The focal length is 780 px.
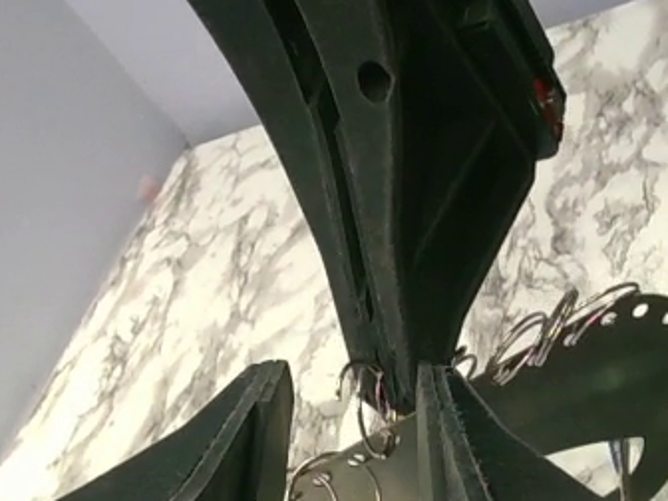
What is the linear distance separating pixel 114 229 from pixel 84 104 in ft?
0.491

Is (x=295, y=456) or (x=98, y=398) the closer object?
(x=295, y=456)

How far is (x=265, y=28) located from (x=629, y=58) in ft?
1.802

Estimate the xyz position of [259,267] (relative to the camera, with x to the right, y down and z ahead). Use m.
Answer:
(-0.070, 0.016, 0.746)

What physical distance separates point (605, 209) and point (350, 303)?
1.323 feet

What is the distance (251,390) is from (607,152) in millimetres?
515

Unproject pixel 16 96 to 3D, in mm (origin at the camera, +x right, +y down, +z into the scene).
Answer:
(-340, -165, 868)

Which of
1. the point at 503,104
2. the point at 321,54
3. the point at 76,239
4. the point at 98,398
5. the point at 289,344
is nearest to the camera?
the point at 321,54

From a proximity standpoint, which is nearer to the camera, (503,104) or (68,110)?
(503,104)

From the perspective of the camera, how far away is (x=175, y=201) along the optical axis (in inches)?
37.31

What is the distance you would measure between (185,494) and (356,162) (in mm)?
109

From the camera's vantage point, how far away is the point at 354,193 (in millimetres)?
187

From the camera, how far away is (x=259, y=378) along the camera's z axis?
0.460 feet

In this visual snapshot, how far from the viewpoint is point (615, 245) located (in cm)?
51.8

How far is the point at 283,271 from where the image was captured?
719 mm

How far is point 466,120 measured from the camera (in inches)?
8.03

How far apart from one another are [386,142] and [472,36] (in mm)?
38

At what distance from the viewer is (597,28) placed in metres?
0.708

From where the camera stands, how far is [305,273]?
696 millimetres

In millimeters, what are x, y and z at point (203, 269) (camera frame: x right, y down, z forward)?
(-131, 20, 801)

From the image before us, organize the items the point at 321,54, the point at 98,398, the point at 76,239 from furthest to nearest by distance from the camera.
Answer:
the point at 76,239 → the point at 98,398 → the point at 321,54

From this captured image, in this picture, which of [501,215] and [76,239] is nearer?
[501,215]

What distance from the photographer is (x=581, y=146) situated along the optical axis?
608mm
